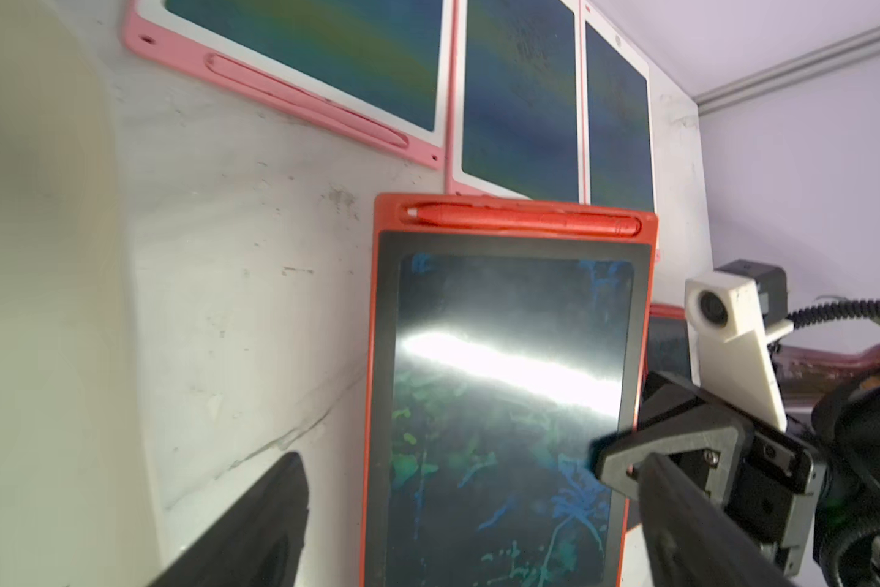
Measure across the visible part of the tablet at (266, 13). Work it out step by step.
Actual size ≈ 20.8 cm
Endpoints: (129, 5), (451, 24)
Size in pixels = sqrt((451 - 129)^2 + (24 - 5)^2) = 323 px
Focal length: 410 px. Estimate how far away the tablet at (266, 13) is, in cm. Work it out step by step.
Depth = focal length * actual size / size in pixels = 410 * 20.8 / 323 = 26.4 cm
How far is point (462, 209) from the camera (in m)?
0.17
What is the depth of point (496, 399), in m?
0.19
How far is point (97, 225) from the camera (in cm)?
17.5
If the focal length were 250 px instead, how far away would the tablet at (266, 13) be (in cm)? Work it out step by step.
Depth = focal length * actual size / size in pixels = 250 * 20.8 / 323 = 16.1 cm
